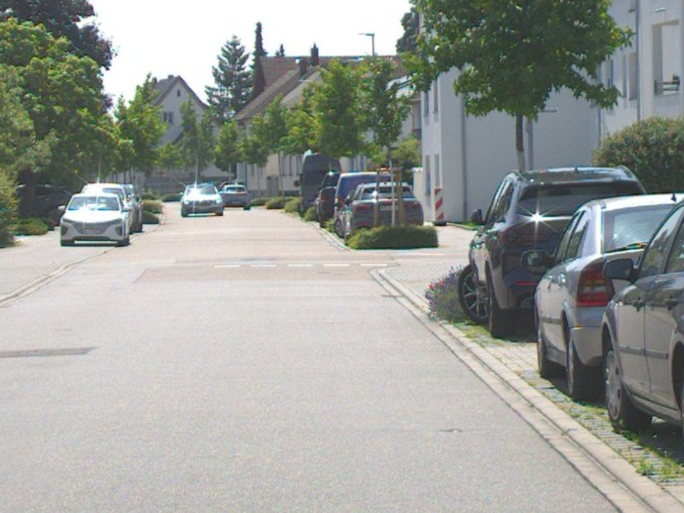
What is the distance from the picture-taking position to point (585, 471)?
1693cm

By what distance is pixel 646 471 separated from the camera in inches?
650

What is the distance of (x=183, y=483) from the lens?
16.0m

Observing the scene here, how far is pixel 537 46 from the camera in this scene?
35.0m
